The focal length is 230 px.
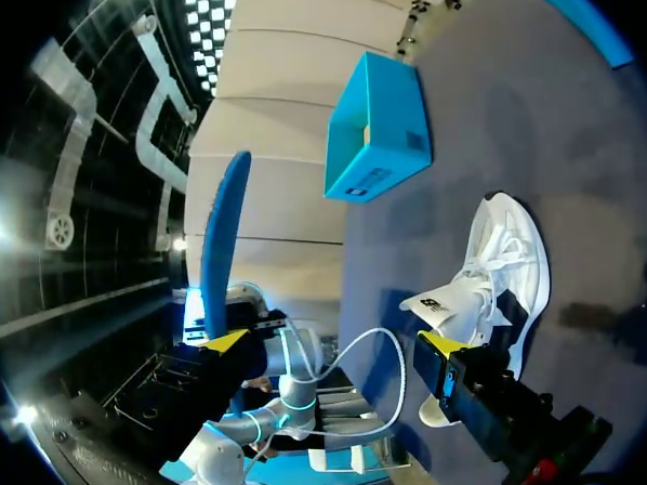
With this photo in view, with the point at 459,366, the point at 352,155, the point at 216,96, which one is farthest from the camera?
the point at 216,96

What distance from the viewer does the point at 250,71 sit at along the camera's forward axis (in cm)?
165.0

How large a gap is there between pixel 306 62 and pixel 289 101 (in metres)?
0.451

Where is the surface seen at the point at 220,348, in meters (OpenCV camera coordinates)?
(-0.045, 0.045, 0.084)

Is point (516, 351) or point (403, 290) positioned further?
point (403, 290)

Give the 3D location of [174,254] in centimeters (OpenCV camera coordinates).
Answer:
(-395.8, 28.5, 512.2)

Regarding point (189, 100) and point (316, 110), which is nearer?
point (316, 110)

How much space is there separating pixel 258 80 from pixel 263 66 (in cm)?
15.8

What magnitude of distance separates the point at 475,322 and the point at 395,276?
14.32 inches

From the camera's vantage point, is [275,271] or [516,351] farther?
[275,271]

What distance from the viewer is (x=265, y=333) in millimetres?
274

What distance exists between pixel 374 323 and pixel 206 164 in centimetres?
177.2

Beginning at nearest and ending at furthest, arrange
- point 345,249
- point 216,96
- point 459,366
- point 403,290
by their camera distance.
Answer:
point 459,366 → point 403,290 → point 345,249 → point 216,96

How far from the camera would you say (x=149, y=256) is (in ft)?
14.971

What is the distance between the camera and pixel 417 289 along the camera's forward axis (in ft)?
1.428

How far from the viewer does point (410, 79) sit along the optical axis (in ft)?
1.363

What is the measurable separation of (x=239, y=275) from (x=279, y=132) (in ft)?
4.212

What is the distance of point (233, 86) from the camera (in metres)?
1.734

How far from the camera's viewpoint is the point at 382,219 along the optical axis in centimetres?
61.6

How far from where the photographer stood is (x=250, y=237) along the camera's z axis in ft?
6.047

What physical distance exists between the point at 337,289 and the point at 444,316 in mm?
1948

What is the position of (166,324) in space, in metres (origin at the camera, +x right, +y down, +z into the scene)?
(-4.408, 2.190, 4.923)

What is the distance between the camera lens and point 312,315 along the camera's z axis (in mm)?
2047
